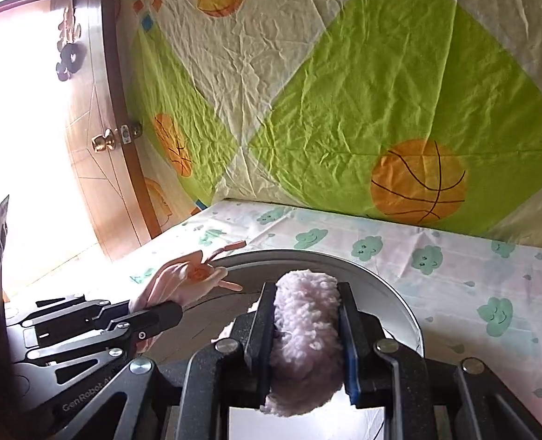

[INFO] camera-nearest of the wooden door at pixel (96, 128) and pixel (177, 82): Pixel (177, 82)
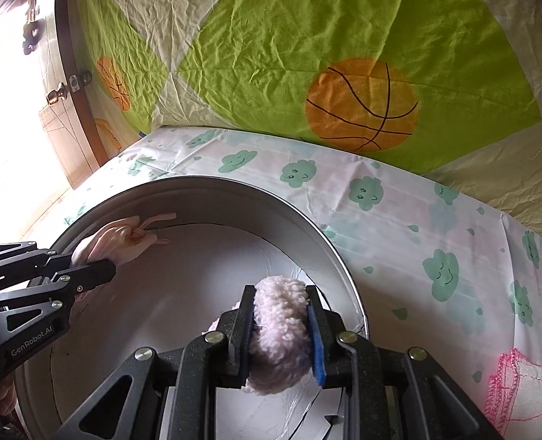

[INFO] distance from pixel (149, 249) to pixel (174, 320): 9 centimetres
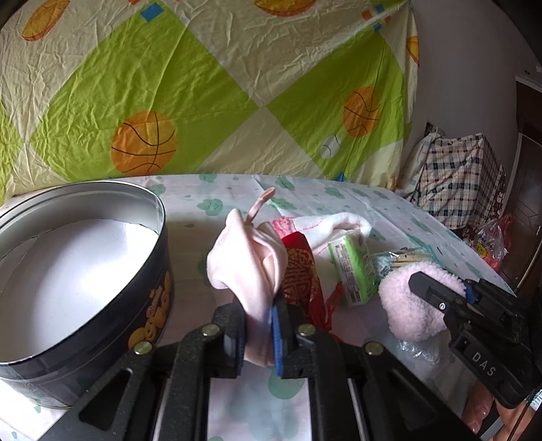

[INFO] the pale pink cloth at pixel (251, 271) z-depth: 10 centimetres
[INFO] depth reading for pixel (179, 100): 35 centimetres
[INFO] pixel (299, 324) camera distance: 8 centimetres
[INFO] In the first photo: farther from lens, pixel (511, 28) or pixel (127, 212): Pixel (127, 212)
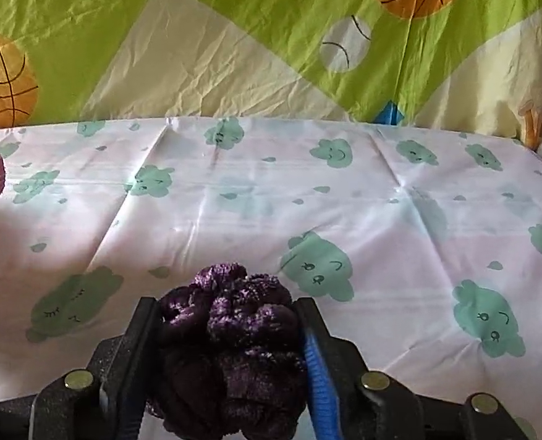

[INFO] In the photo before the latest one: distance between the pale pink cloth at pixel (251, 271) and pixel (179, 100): 40 centimetres
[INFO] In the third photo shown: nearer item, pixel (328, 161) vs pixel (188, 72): Pixel (188, 72)
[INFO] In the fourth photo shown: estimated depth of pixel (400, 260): 25 centimetres
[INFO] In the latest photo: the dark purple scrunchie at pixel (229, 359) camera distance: 9 centimetres
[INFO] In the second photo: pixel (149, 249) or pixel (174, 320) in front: Pixel (174, 320)
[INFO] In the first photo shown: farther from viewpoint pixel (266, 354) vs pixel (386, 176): Pixel (386, 176)
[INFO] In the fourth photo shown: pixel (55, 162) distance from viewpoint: 36 centimetres
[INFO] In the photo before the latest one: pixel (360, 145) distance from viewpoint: 57 centimetres
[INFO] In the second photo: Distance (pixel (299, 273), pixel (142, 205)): 16 centimetres
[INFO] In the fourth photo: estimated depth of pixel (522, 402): 15 centimetres
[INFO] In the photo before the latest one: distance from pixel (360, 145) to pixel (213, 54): 45 centimetres
